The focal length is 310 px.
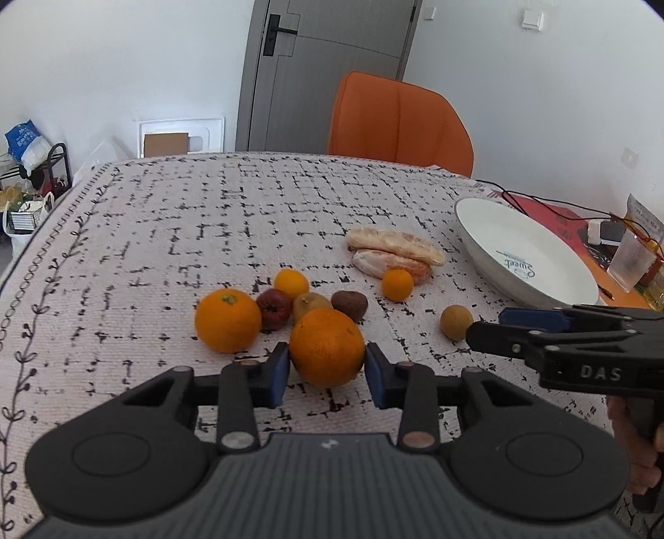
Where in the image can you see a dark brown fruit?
(350, 306)

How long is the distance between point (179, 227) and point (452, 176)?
495mm

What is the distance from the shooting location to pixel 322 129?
1.594 meters

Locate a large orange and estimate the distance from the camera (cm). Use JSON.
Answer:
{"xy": [327, 347], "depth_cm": 12.9}

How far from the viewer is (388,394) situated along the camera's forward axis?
0.099m

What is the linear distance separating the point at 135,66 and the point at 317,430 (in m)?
1.710

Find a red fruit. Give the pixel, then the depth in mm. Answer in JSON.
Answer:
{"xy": [274, 309], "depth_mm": 188}

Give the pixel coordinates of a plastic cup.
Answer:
(631, 259)

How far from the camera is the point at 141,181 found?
1.044 feet

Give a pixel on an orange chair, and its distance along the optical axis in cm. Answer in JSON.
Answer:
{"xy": [399, 120], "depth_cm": 76.4}

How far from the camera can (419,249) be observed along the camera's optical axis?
0.257m

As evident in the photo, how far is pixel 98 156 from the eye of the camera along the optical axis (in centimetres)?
109.2

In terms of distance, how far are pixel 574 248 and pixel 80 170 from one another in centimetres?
186.8

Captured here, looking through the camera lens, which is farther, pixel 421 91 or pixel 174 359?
pixel 421 91

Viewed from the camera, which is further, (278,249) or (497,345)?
(278,249)

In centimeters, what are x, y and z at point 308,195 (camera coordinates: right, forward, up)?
(-2.5, 34.3, 9.3)

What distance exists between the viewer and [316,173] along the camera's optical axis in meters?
0.410

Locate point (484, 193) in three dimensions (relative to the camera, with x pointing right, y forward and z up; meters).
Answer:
(0.283, 0.500, 0.154)

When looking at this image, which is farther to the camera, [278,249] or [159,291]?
[278,249]

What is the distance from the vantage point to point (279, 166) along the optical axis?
0.412m

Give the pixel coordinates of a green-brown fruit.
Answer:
(309, 305)

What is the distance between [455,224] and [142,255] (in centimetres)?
35.2

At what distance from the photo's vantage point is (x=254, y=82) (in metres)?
1.309
